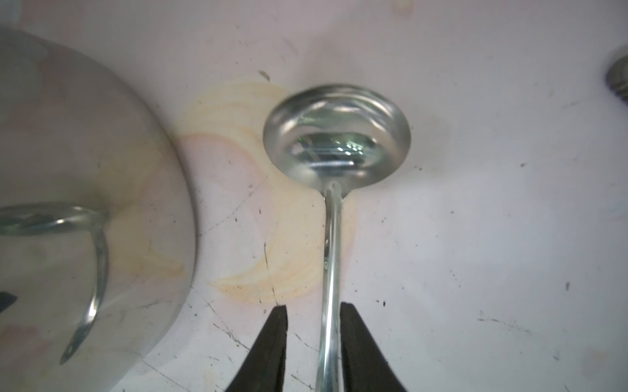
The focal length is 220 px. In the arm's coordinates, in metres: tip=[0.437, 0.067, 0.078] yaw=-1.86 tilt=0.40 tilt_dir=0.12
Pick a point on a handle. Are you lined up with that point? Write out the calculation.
Handle: at (330, 320)
Where the gripper would land: (326, 260)
Gap right in the picture ≈ 0.002 m
Gap up in the picture ≈ -0.043 m
Picture right, in the arm's axes = (cos(yaw), sin(yaw)) = (cos(-1.86), sin(-1.86)) = (-0.285, -0.958)
Picture up, in the arm's axes = (-sin(yaw), cos(yaw)) = (0.958, -0.285)
Move = gap right × picture right + gap up × picture up = 0.002 × (-0.285, -0.958) + (-0.043) × (0.958, -0.285) = (-0.042, 0.010) m
Goal = tip + move = (0.437, 0.067) + (-0.042, 0.010) = (0.395, 0.077) m
Distance to move = √((-0.042)² + 0.010²) = 0.043 m
Lined up (within 0.02 m)? 0.043 ≥ 0.02, so no
